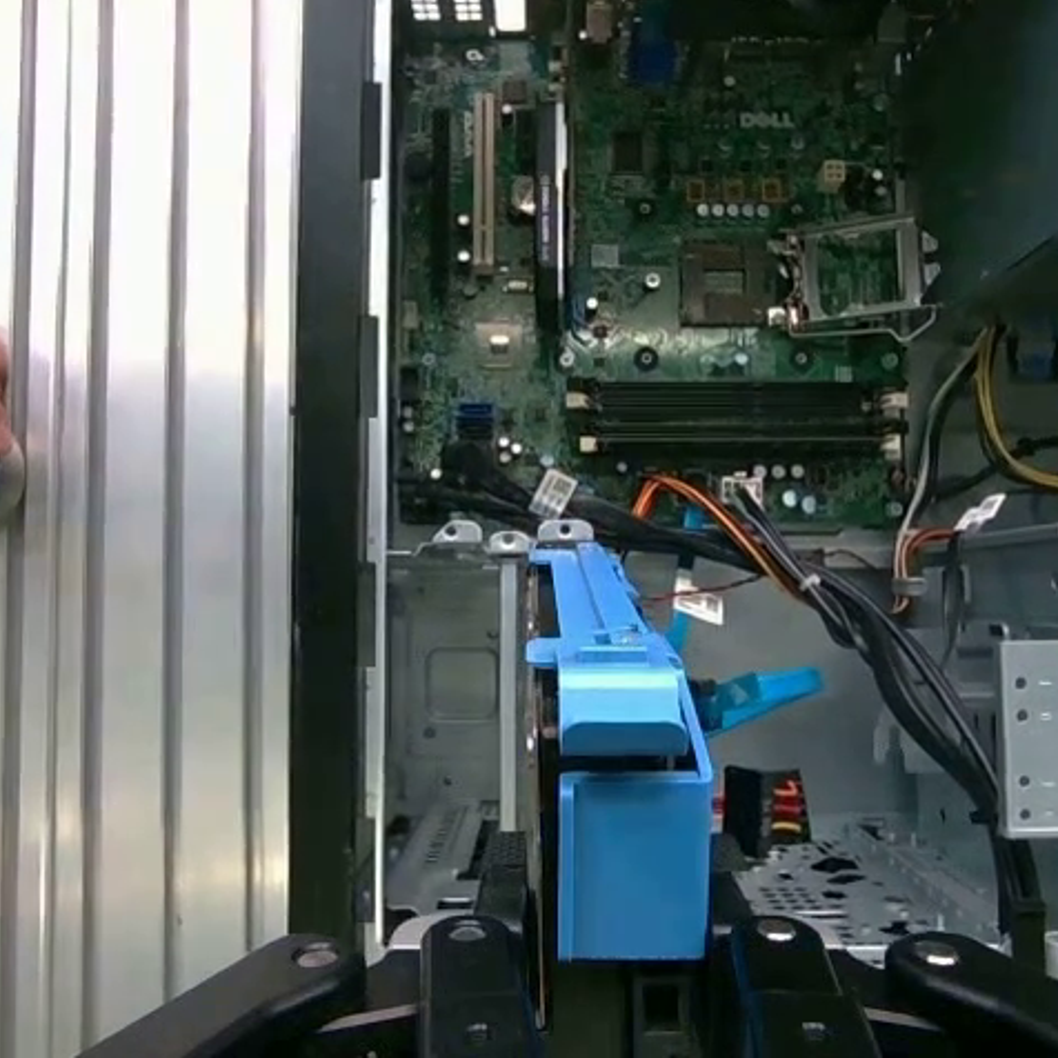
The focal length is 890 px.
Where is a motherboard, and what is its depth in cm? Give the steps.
Pixel: (659, 241)
Opposite edges: (403, 250), (916, 269)
Apparent size = √((916 − 403)² + (269 − 250)²) = 513 px
Real size ≈ 24.2 cm
Depth = focal length × real size / apparent size = 890 × 24.2 / 513 = 42.0 cm
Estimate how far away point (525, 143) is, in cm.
42.6
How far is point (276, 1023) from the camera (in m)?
0.096
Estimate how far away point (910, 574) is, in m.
0.397
